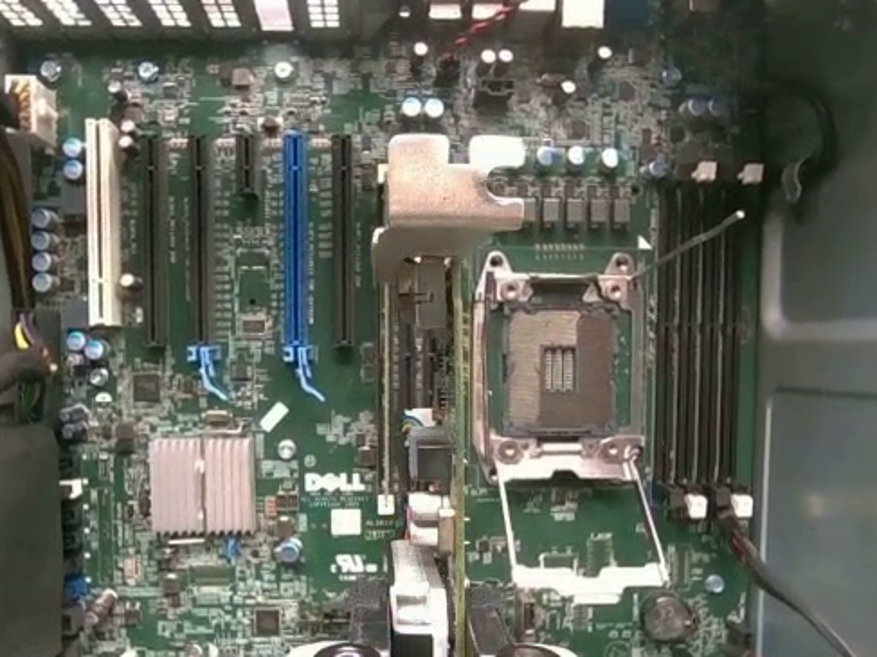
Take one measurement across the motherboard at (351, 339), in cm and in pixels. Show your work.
Actual size ≈ 30.2 cm
Edges: (66, 340), (752, 338)
Size in pixels = √((752 - 66)² + (340 - 338)²) = 686 px
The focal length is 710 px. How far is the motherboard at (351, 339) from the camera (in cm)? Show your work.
Depth = focal length · actual size / size in pixels = 710 · 30.2 / 686 = 31.3 cm
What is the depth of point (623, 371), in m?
0.317
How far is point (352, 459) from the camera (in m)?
0.317
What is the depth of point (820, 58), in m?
0.278
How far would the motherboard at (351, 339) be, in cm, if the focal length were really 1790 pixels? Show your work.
Depth = focal length · actual size / size in pixels = 1790 · 30.2 / 686 = 78.8 cm
